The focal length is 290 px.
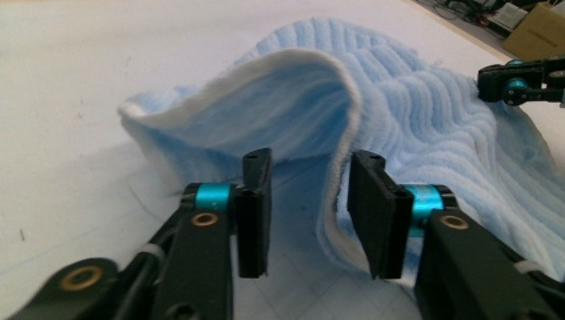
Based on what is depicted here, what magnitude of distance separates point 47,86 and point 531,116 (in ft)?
1.381

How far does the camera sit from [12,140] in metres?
0.142

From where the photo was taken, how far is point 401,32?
0.366m

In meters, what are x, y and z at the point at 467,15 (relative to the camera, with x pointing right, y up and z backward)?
(1.801, 1.415, -2.801)

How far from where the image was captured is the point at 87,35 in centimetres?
20.9

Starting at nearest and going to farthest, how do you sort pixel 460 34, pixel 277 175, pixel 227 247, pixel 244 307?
pixel 227 247 < pixel 244 307 < pixel 277 175 < pixel 460 34

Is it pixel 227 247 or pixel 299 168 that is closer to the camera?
pixel 227 247

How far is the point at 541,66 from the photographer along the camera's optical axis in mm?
214

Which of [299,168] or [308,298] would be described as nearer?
[308,298]

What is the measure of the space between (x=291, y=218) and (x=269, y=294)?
40 millimetres

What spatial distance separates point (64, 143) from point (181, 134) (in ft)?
0.258

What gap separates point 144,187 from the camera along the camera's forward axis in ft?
0.471

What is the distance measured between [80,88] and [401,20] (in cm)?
39.1

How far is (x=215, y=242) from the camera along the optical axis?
0.061 m

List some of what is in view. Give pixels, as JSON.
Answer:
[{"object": "towel", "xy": [415, 100]}]

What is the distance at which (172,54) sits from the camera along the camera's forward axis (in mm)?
219

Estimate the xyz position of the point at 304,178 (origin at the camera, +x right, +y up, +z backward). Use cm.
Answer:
(1.3, -1.1, -17.2)

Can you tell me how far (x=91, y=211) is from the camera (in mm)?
130
